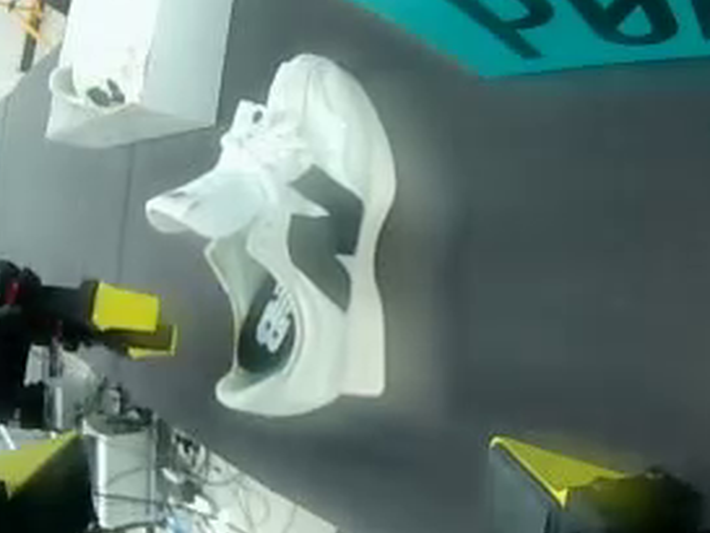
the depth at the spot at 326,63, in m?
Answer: 0.421 m
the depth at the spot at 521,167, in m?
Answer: 0.351 m
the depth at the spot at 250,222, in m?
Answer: 0.367 m
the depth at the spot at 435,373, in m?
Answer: 0.392 m
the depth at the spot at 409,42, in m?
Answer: 0.415 m
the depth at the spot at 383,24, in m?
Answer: 0.434 m
